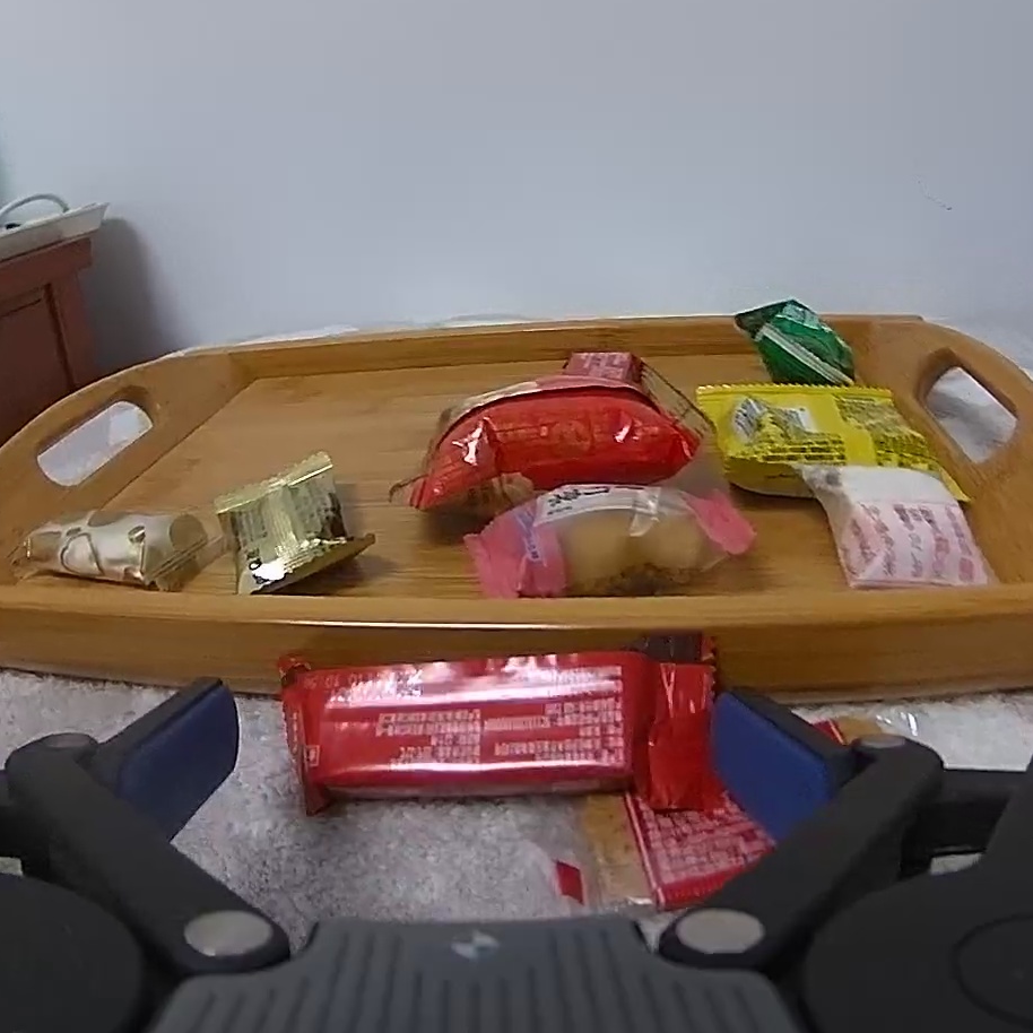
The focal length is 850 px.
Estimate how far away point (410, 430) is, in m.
0.335
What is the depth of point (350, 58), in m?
0.588
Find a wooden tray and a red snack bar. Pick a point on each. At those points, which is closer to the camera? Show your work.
Wooden tray: at (239, 414), depth ≈ 38.2 cm
Red snack bar: at (584, 719), depth ≈ 15.3 cm
Compare the depths: 15.3 < 38.2
Closer to the camera: red snack bar
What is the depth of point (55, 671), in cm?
21.2
